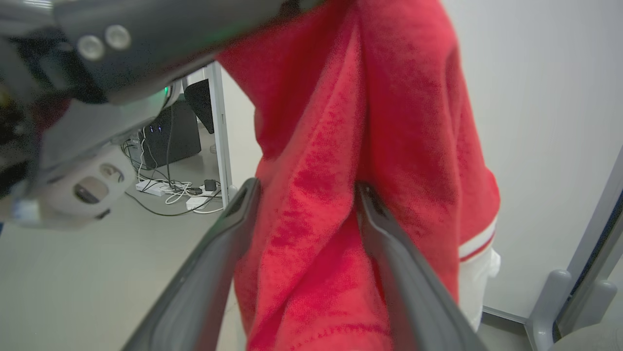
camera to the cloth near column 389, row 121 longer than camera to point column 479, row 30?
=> No
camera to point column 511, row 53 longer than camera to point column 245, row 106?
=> No
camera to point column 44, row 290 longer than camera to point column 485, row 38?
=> Yes
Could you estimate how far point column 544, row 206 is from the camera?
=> It's about 19.1 in away.
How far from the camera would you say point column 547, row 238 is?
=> 19.7 in or so.
